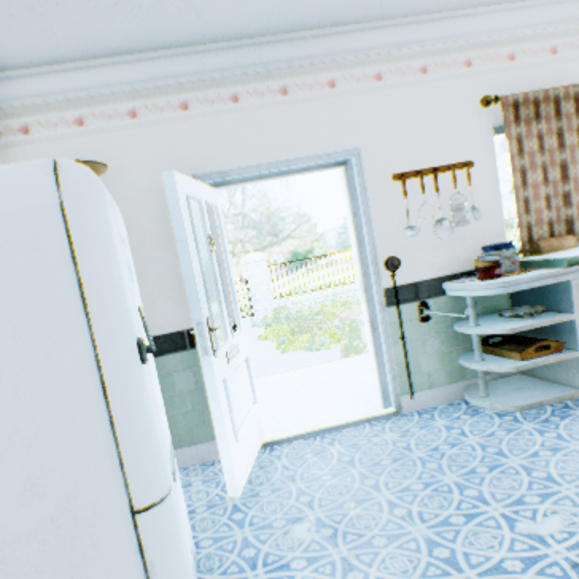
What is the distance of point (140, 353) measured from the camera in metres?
1.88

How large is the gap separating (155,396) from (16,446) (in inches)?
22.7

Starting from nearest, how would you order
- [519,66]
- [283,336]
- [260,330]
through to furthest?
[519,66]
[283,336]
[260,330]

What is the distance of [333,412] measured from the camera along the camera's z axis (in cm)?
480

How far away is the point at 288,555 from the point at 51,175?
2.15 metres

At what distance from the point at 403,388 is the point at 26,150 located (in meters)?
3.62

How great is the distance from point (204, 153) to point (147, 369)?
2514 millimetres

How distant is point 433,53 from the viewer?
452 centimetres

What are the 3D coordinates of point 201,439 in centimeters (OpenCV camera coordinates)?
(-74, 125, 409)

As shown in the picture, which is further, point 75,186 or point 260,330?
point 260,330

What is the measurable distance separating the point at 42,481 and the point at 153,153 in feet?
9.40

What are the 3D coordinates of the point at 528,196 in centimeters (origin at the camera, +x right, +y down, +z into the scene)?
(203, -78, 466)

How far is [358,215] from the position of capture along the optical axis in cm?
443

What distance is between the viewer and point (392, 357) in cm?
446

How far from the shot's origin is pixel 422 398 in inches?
179

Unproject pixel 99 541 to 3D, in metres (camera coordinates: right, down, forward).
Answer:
(-0.70, 0.93, 1.75)

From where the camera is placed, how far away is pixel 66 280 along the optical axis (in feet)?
5.63

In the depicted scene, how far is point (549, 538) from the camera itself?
245 centimetres

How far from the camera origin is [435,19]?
4392 mm

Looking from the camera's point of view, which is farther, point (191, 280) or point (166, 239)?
point (166, 239)

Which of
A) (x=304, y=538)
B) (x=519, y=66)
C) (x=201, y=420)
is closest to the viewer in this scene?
(x=304, y=538)

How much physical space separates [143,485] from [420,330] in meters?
3.22

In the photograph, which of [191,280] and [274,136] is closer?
[191,280]
